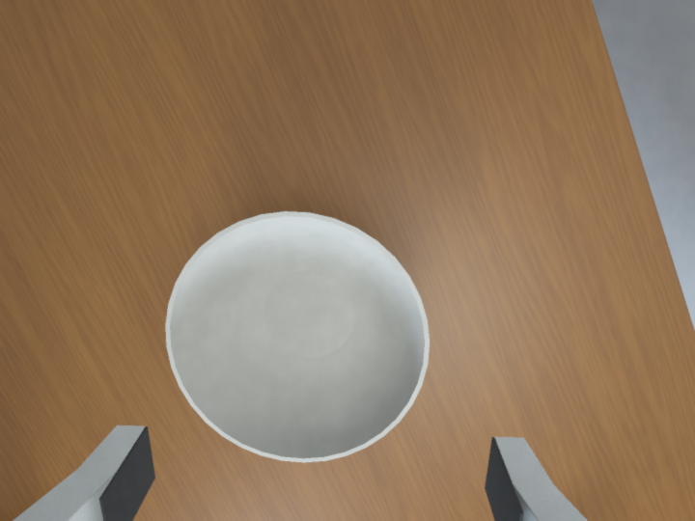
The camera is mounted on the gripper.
Operator: does the point at (331, 179) sit further than 0.14 meters away from the lens
(yes/no)
Robot: yes
Operator: does the bowl at (297, 337) sit further than 0.7 meters away from the lens
(yes/no)
Robot: no
Operator: does the point at (37, 337) sit further than 0.6 meters away from the lens
(yes/no)
Robot: no
Operator: does the point at (24, 267) sit further than 0.6 meters away from the lens
(yes/no)
Robot: no
Operator: does the point at (165, 69) sit further than 0.72 meters away from the lens
(yes/no)
Robot: no
Operator: does the point at (220, 14) sit further than 0.4 meters away from the lens
(yes/no)
Robot: no
